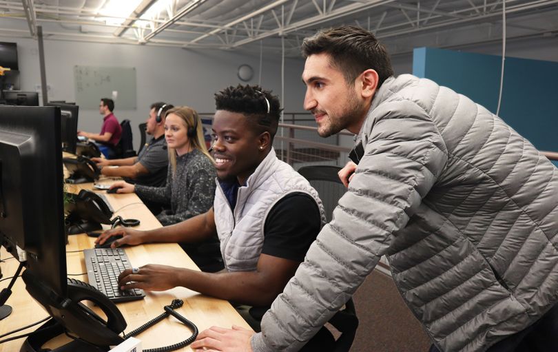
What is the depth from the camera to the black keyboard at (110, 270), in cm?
143.8
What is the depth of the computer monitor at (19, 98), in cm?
397.7
